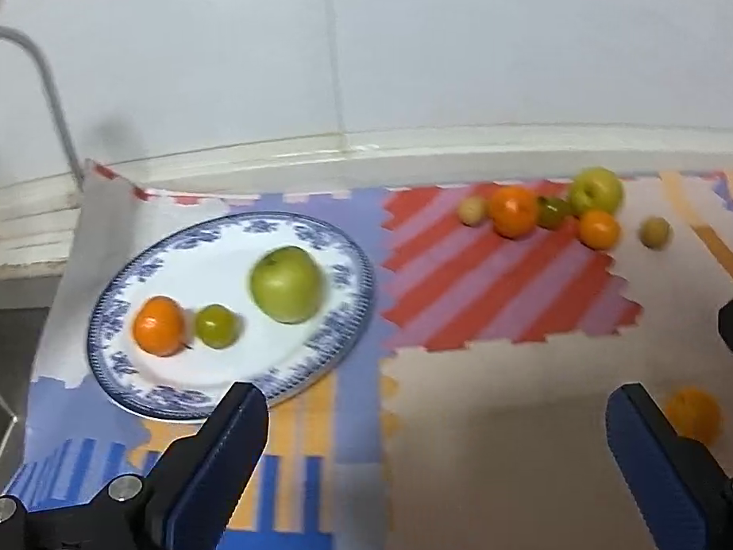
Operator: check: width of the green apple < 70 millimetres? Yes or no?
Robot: yes
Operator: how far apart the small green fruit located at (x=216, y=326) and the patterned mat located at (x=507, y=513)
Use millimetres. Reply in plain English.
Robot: Best guess: 206 millimetres.
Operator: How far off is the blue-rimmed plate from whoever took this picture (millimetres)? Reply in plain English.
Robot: Depth: 313 millimetres.
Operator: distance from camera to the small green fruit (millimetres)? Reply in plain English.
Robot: The camera is 288 millimetres from the small green fruit.
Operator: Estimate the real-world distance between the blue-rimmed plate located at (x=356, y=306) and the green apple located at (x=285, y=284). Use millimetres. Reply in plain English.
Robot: About 48 millimetres, straight-line.
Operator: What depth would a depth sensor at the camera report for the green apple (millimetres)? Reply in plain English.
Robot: That's 293 millimetres.
